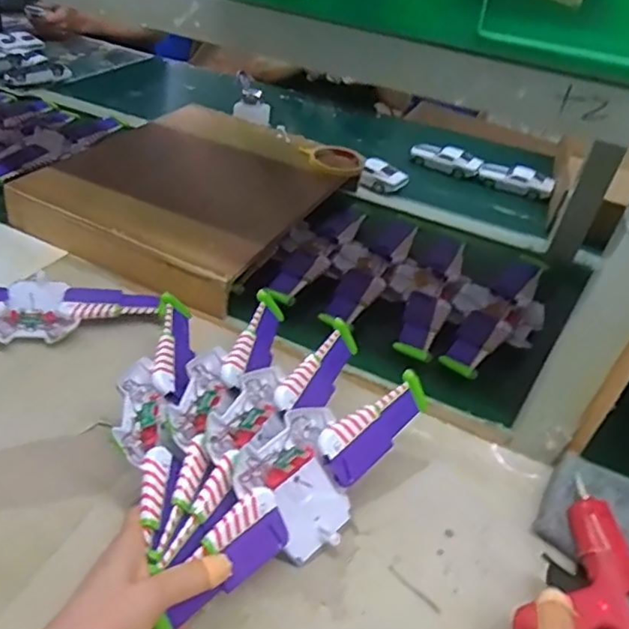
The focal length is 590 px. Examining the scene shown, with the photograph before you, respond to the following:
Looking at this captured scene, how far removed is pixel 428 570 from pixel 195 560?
202mm

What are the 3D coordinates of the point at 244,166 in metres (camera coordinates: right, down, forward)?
(-0.112, -0.235, 0.932)

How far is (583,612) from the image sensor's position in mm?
472

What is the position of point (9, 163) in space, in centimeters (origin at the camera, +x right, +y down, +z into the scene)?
(-47.3, -23.4, 87.8)

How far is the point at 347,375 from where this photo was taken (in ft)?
2.20

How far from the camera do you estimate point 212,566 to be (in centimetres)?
41.4

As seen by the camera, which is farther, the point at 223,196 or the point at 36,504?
the point at 223,196

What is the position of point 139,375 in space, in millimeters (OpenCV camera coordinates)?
(-155, 54, 514)

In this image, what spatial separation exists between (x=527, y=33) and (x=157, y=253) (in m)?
0.45

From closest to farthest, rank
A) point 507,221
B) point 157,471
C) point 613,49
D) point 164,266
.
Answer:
point 613,49 < point 157,471 < point 164,266 < point 507,221

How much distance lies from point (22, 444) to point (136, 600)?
22.6 cm

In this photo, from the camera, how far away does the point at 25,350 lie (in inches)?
24.26

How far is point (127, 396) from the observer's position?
1.606ft

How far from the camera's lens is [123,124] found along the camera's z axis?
1.04 m

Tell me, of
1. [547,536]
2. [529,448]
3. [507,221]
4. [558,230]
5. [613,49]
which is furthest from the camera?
[507,221]

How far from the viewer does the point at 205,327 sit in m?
0.69

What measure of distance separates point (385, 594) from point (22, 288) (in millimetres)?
489

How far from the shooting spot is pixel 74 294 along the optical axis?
2.173 feet

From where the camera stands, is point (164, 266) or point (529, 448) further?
point (164, 266)

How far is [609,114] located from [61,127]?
2.876ft

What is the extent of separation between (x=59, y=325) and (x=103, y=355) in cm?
6.7

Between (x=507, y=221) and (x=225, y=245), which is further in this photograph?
(x=507, y=221)

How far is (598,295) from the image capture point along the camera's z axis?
0.50m
